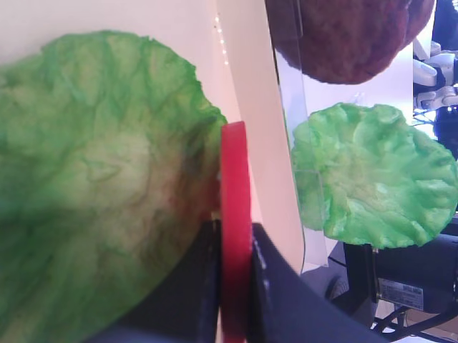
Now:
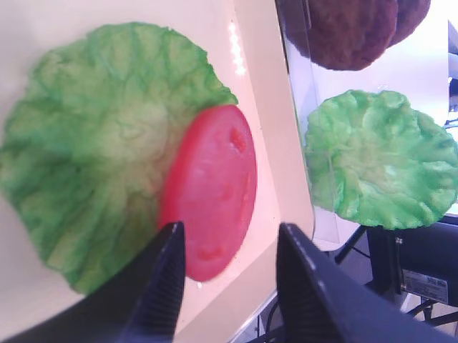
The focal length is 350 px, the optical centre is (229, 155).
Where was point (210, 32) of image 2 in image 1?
[192, 39]
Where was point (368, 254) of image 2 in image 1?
[344, 262]
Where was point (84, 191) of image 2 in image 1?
[41, 259]
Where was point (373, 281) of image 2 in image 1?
[350, 291]
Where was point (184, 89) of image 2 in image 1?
[168, 112]
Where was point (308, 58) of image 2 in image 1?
[299, 70]
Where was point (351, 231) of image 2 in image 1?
[332, 246]
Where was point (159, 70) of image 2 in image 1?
[138, 90]
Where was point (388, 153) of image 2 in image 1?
[380, 171]
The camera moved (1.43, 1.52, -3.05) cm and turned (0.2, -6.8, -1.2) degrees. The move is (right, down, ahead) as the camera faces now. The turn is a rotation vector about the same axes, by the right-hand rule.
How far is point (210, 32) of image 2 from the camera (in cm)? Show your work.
Match in image 1: (192, 39)
Lens distortion: small
Corrected for the turn = (192, 39) rotated by (-0.2, 6.8, 1.2) degrees = (236, 41)
Parallax in x = 236 - 210 = 26 px
Pixels from centre = 236 - 229 = 7 px
Depth = (focal length * move right - pixels from centre * move ahead) / parallax = (350 * 1.43 - 7 * (-3.05)) / 26 = (500.5 - (-21.35)) / 26 = 521.85 / 26 = 20.1 cm
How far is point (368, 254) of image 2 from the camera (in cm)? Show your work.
Match in image 1: (344, 262)
Lens distortion: small
Corrected for the turn = (344, 262) rotated by (-0.2, 6.8, 1.2) degrees = (390, 271)
Parallax in x = 390 - 368 = 22 px
Pixels from centre = 390 - 229 = 161 px
Depth = (focal length * move right - pixels from centre * move ahead) / parallax = (350 * 1.43 - 161 * (-3.05)) / 22 = (500.5 - (-491.05)) / 22 = 991.55 / 22 = 45.1 cm
